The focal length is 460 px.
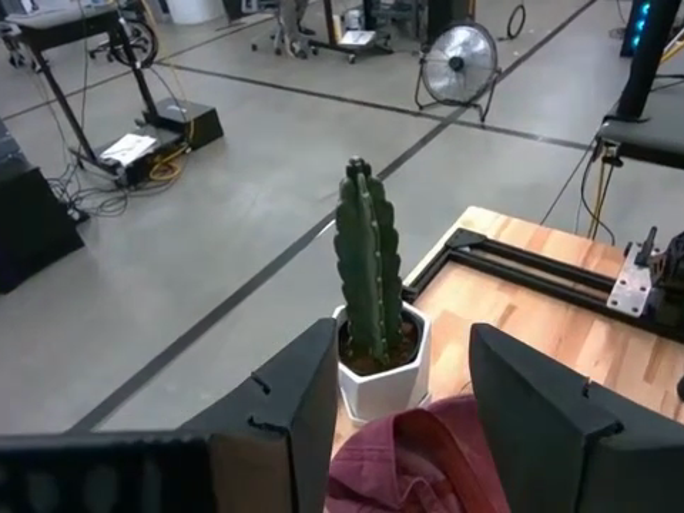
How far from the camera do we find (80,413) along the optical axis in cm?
182.7

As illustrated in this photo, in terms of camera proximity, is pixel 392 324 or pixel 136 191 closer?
pixel 392 324

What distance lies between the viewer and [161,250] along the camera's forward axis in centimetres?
265.0

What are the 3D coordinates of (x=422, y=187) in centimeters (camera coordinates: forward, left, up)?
(285.6, -50.6, 42.9)

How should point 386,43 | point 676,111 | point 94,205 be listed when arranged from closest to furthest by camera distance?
point 676,111, point 94,205, point 386,43

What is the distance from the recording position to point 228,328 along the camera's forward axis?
2.107m

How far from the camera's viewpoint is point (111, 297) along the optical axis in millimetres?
2380

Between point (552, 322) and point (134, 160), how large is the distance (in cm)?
318.1

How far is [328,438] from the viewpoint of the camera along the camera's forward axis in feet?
0.303

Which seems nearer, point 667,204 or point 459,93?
point 667,204

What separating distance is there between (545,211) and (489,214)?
168.9 centimetres

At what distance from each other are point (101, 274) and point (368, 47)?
3686 millimetres

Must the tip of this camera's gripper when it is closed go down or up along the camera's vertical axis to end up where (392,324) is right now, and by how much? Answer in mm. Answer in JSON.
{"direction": "down", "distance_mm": 60}

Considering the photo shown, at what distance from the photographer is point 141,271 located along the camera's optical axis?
98.98 inches

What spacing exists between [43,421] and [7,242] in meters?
1.126

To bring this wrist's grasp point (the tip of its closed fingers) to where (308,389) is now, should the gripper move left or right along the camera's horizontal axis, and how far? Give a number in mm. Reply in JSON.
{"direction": "left", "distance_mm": 21}

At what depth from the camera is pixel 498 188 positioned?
2753 millimetres

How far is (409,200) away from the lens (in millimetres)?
2752

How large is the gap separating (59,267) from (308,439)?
2.994 meters

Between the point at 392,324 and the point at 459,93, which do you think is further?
the point at 459,93

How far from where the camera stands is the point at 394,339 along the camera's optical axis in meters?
0.562

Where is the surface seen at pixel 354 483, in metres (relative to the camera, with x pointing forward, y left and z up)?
(0.454, -0.013, -0.226)

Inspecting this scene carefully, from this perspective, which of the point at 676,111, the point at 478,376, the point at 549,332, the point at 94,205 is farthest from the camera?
the point at 94,205

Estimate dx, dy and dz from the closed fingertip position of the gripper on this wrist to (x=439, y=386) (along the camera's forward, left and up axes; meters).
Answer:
(0.570, -0.130, -0.174)

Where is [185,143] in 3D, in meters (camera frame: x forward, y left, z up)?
(3.560, 1.172, 0.856)

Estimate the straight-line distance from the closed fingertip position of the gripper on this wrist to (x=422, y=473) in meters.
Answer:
0.458

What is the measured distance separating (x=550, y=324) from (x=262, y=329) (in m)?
1.512
